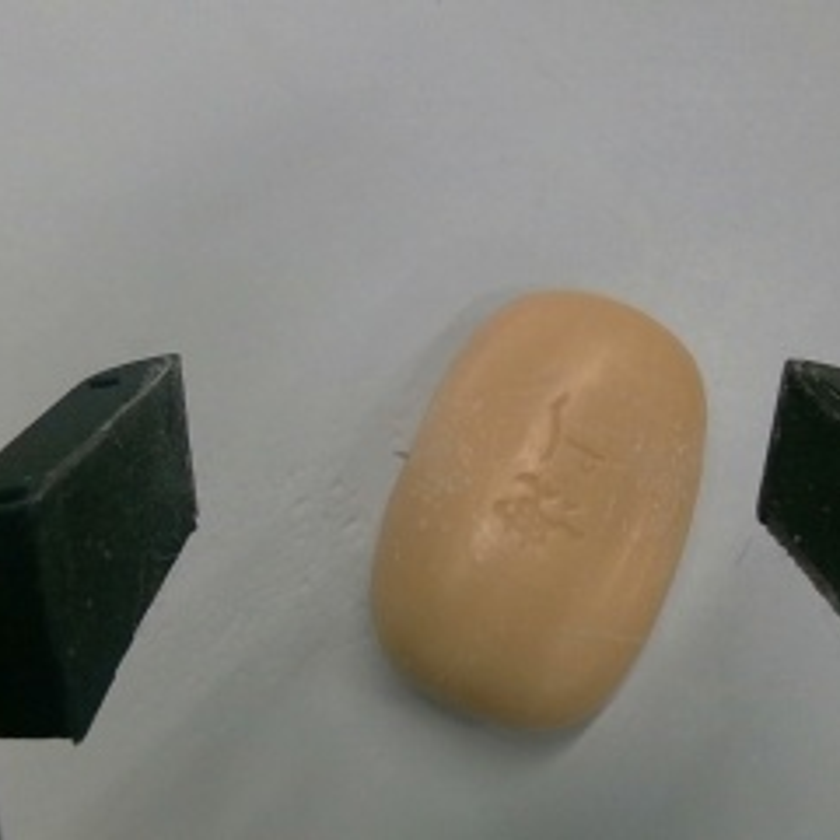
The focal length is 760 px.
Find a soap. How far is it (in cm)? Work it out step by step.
Location: (537, 509)
Edge pixels: (468, 711), (616, 303)
Span in the image = √((616 - 468)² + (711 - 303)²) = 434 px
True span ≈ 8.8 cm
Distance from the camera = focal length × true span / span in the image = 760 × 8.8 / 434 = 15.4 cm
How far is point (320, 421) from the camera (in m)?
0.177
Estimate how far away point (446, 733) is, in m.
0.156
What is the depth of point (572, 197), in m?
0.199
